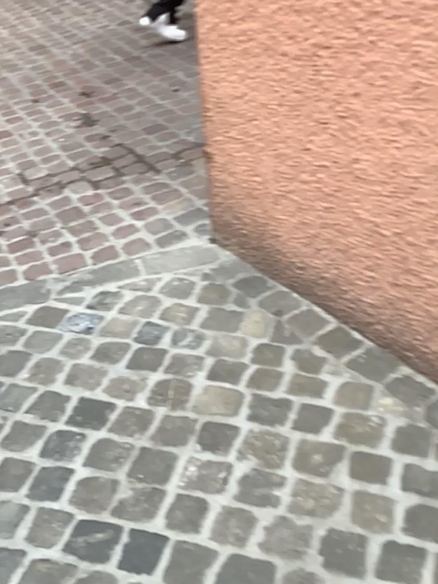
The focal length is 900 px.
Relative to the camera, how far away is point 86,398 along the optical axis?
2159 mm

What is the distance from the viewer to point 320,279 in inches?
91.1

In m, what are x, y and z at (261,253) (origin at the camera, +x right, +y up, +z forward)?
(0.12, 0.11, 2.50)

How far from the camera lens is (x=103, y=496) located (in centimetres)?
190

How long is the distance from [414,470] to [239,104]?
40.2 inches

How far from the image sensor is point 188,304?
7.97 feet

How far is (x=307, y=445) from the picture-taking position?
77.6 inches

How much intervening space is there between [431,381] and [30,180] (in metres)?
1.75

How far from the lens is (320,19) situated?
1.97 metres

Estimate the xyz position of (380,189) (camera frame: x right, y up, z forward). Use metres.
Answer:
(0.36, 0.23, 2.01)

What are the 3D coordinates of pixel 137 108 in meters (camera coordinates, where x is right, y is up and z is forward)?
(-0.35, 0.78, 3.80)

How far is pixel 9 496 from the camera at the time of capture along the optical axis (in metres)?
1.93

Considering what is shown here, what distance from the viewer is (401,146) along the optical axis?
6.25ft

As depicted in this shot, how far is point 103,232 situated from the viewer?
281cm
